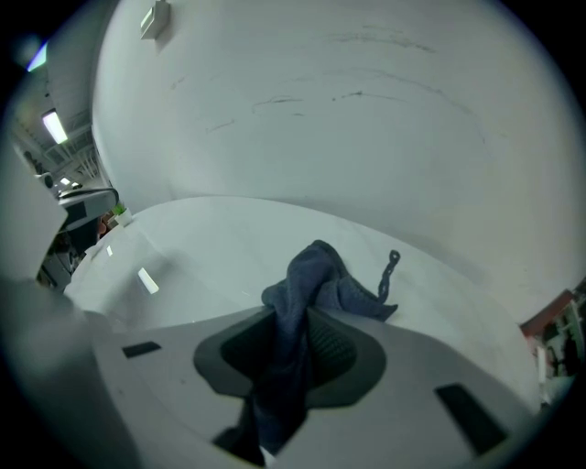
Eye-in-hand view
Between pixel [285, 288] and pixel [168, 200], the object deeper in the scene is pixel [168, 200].
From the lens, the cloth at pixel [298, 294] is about 10.4 centimeters away.
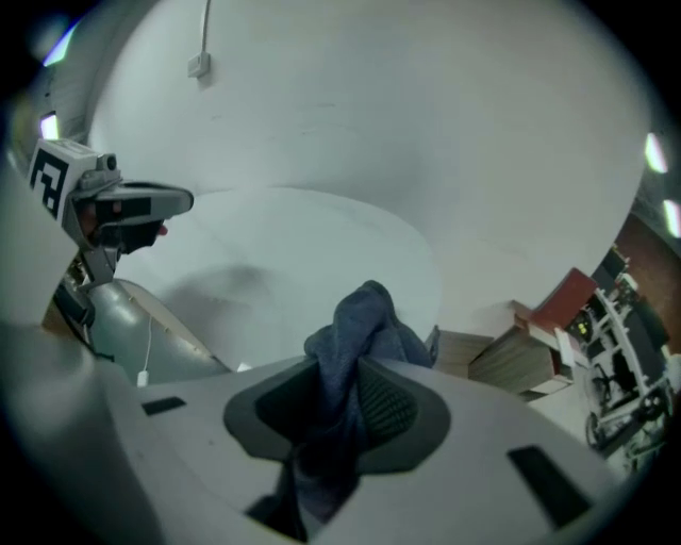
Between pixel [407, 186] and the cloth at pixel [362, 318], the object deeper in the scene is pixel [407, 186].
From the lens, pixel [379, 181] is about 45.0 centimeters away.
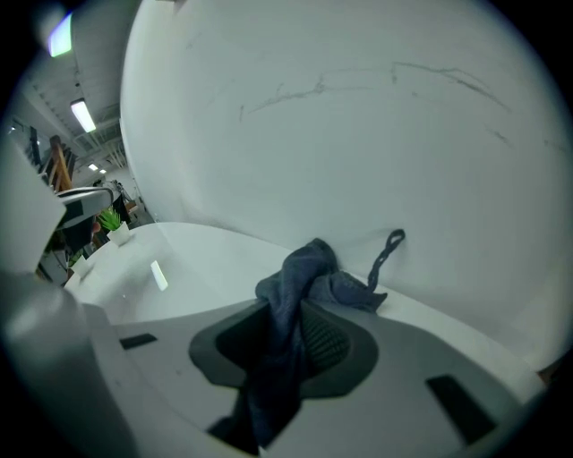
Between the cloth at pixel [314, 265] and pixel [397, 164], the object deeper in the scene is the cloth at pixel [314, 265].
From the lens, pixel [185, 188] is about 27.2 centimeters away.
